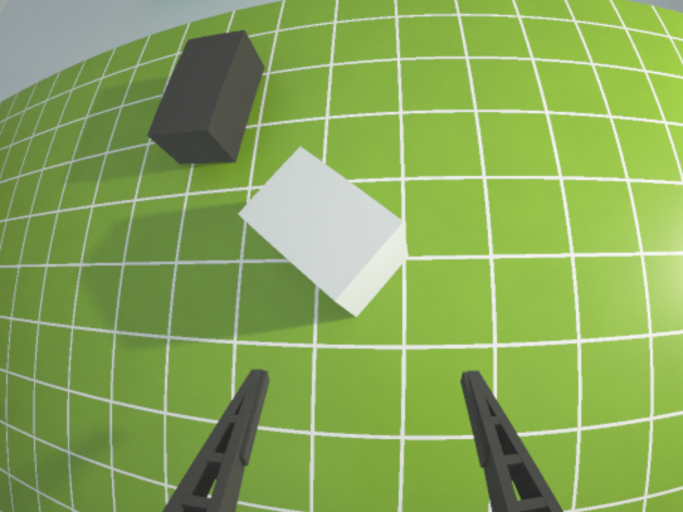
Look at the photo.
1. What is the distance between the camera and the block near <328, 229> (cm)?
Somewhere near 19.2 centimeters.
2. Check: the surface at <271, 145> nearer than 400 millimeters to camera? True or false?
true
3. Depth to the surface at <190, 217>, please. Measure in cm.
28.5 centimeters or so.
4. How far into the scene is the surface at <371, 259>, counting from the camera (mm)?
The camera is 185 millimeters from the surface at <371, 259>.
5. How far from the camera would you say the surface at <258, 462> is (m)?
Somewhere near 0.227 meters.
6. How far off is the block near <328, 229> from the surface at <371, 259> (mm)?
Close to 26 millimeters.
